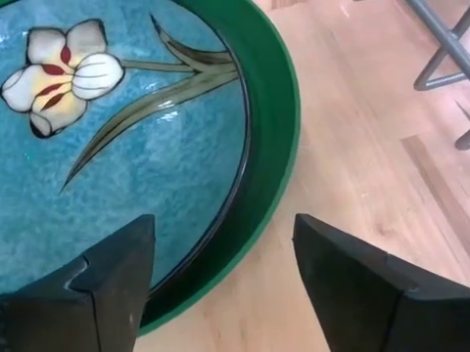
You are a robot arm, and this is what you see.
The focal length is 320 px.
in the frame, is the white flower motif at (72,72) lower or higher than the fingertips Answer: The white flower motif at (72,72) is higher in the frame.
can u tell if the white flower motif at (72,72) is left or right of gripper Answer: From what I can see, left.
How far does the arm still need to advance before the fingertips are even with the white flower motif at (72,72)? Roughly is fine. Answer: I'd say 11cm.
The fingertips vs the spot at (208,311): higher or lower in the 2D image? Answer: The fingertips are higher in the 2D image.
